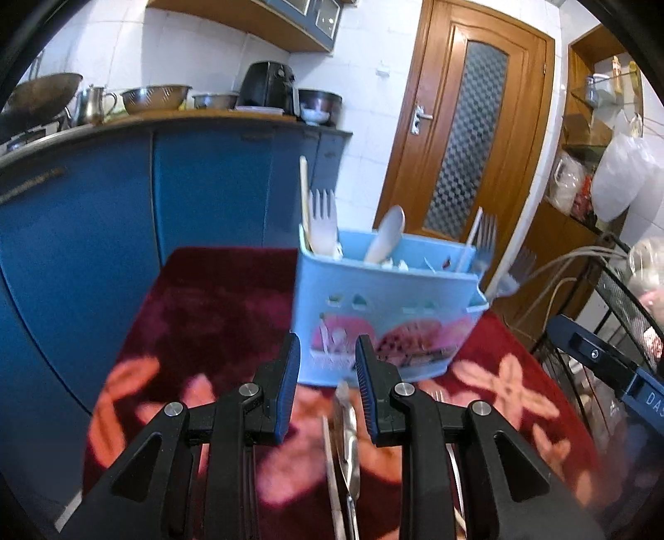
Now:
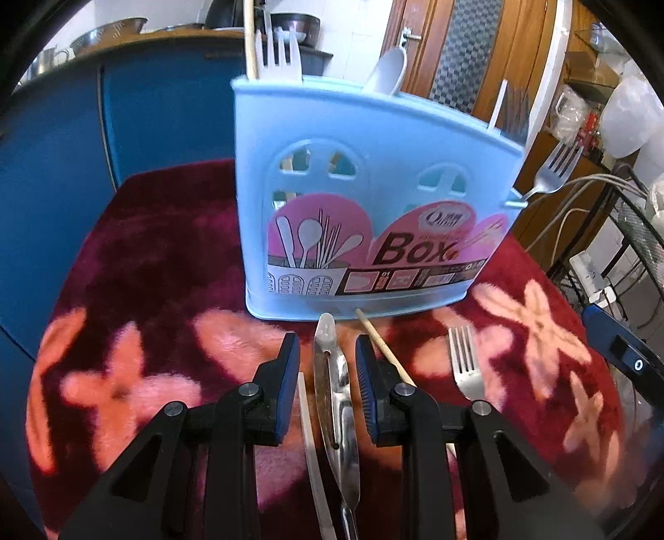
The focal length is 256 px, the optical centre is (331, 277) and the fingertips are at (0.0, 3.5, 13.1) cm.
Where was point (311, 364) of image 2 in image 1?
[332, 412]
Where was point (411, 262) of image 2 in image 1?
[400, 351]
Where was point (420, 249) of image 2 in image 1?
[405, 343]
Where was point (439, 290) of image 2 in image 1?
[424, 367]
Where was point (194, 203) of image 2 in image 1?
[242, 287]
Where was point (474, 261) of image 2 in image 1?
[447, 347]
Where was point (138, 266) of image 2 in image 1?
[202, 333]
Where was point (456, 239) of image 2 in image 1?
[429, 336]
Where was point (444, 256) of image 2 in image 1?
[422, 347]
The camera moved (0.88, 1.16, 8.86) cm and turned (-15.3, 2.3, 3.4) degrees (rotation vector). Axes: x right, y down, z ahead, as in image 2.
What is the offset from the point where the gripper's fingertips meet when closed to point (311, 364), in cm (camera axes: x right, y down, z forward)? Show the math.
In image 1: (332, 412)
Lens distortion: too large to triangulate
Depth ≈ 14.3 cm
Right of the camera ≈ -1.2 cm
Down from the camera ≈ 5.1 cm
From the fingertips = (right, down, depth) − fingertips = (-1.2, 5.1, 14.3) − (0.0, 3.5, 13.1) = (-1.2, 1.6, 1.2) cm
Between the fingers? no
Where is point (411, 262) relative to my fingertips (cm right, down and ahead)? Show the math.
In image 1: (400, 351)
Lens distortion: too large to triangulate
Depth ≈ 14.5 cm
Right of the camera ≈ 4.7 cm
Down from the camera ≈ -0.8 cm
From the fingertips = (right, down, depth) − fingertips = (4.7, -0.8, 14.5) − (0.0, 3.5, 13.1) = (4.7, -4.3, 1.4) cm
Between the fingers? no
